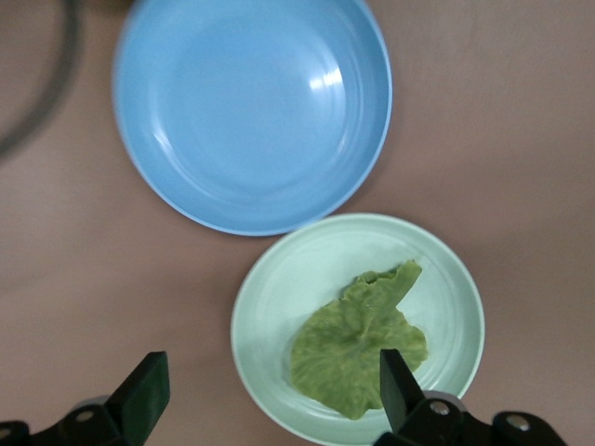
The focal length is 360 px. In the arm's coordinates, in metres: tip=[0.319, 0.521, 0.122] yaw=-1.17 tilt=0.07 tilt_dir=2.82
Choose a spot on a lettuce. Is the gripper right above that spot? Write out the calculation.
Lettuce: at (358, 348)
Spot straight below the gripper: (290, 282)
Gap right in the image ≈ 0.050 m
Gap up in the image ≈ -0.051 m
Image right, in the arm's axes = (cos(yaw), sin(yaw)) = (cos(-1.17), sin(-1.17)) = (0.390, -0.921)
Image up, in the arm's axes = (-sin(yaw), cos(yaw)) = (0.921, 0.390)
Move = gap right × image right + gap up × image up = 0.050 × (0.390, -0.921) + (-0.051) × (0.921, 0.390) = (-0.027, -0.066) m
Target = tip + move = (0.319, 0.521) + (-0.027, -0.066) = (0.292, 0.455) m
Length of the move = √((-0.027)² + (-0.066)²) = 0.071 m
Lined up (within 0.02 m)? 0.071 ≥ 0.02, so no
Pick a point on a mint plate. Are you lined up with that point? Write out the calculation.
Mint plate: at (270, 317)
Spot straight below the gripper: (290, 282)
Gap right in the image ≈ -0.016 m
Gap up in the image ≈ -0.028 m
Image right, in the arm's axes = (cos(yaw), sin(yaw)) = (cos(-1.17), sin(-1.17)) = (0.390, -0.921)
Image up, in the arm's axes = (-sin(yaw), cos(yaw)) = (0.921, 0.390)
Move = gap right × image right + gap up × image up = -0.016 × (0.390, -0.921) + (-0.028) × (0.921, 0.390) = (-0.032, 0.004) m
Target = tip + move = (0.319, 0.521) + (-0.032, 0.004) = (0.287, 0.525) m
Length of the move = √((-0.032)² + 0.004²) = 0.032 m
Lined up (within 0.02 m)? 0.032 ≥ 0.02, so no
